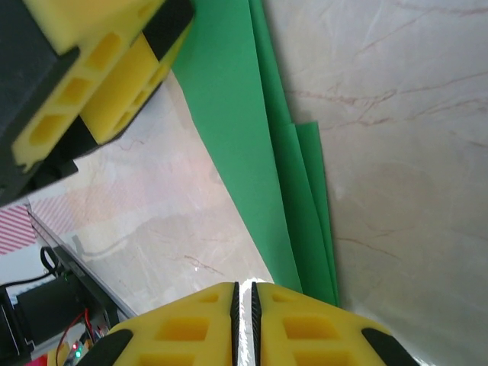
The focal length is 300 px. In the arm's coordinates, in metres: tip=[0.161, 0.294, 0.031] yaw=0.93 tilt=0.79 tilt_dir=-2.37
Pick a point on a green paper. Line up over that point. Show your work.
Green paper: at (216, 69)
Where the gripper would land: (284, 269)
Offset right in the picture ≈ -0.031 m
Offset up in the picture ≈ 0.067 m
Picture right, in the arm's axes = (cos(yaw), sin(yaw)) = (cos(0.93), sin(0.93)) = (0.598, 0.802)
Picture up, in the arm's axes = (-sin(yaw), cos(yaw)) = (-0.802, 0.598)
Move = offset right · picture right + offset up · picture up = -0.031 · (0.598, 0.802) + 0.067 · (-0.802, 0.598) = (-0.072, 0.015) m
Target = tip + move = (0.161, 0.294) + (-0.072, 0.015) = (0.089, 0.309) m
Distance to move = √((-0.072)² + 0.015²) = 0.074 m
Lined up before the move (within 0.02 m)? 0.074 ≥ 0.02, so no
